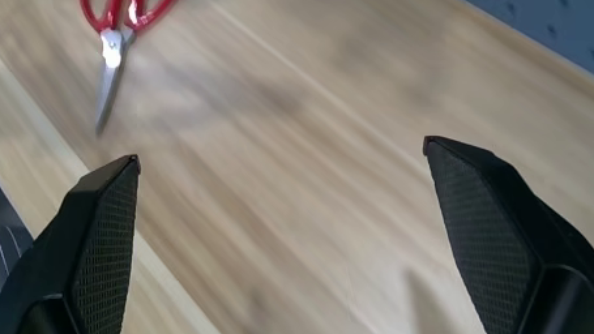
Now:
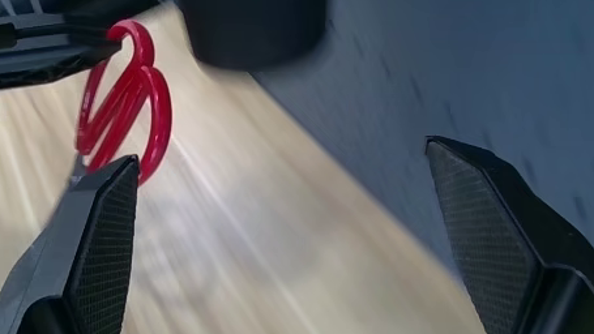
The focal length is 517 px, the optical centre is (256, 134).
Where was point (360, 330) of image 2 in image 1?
[318, 18]
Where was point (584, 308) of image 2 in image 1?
on the gripper
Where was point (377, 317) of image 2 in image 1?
[333, 3]
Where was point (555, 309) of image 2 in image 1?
on the gripper
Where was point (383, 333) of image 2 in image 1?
[340, 15]
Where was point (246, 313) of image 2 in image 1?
[206, 33]
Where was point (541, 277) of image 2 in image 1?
on the gripper
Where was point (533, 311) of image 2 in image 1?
on the gripper
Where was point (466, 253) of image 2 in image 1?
on the gripper
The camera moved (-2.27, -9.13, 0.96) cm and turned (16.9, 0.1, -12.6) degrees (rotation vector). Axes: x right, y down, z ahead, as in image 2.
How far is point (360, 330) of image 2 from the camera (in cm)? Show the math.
In image 1: (318, 18)
Lens distortion: small
Without the rotation = (318, 18) rotated by (-16.9, -0.1, 12.6) degrees = (323, 187)
Shift in y = 187 - 330 = -143 px
Pixels from centre = 187 - 134 = 53 px
Depth = (focal length * move down - pixels from centre * move ahead) / shift = (517 * (-9.13) - 53 * 0.96) / (-143) = (-4720.21 - 50.88) / (-143) = -4771.09 / (-143) = 33.4 cm
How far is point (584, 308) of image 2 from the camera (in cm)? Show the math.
In image 1: it moves with the camera, so can't triangulate
Depth: about 7.7 cm
